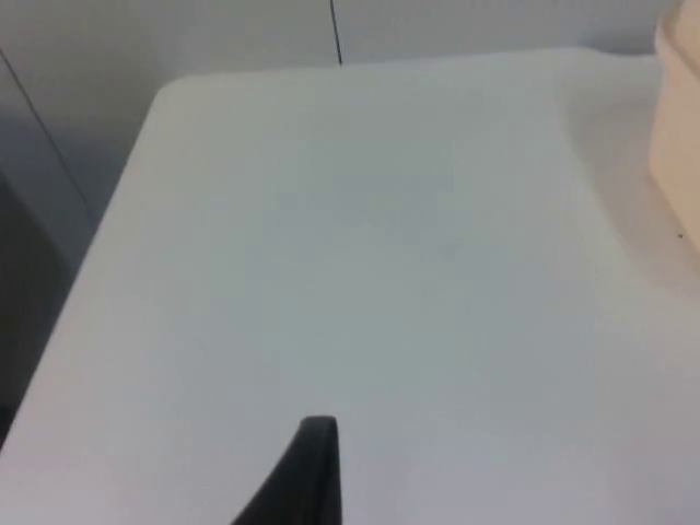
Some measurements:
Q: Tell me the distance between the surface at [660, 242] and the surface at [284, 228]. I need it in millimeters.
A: 305 millimeters
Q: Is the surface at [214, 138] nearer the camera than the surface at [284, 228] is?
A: No
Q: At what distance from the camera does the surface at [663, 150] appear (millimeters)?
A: 560 millimeters
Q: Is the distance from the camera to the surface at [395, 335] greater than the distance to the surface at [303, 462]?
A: Yes
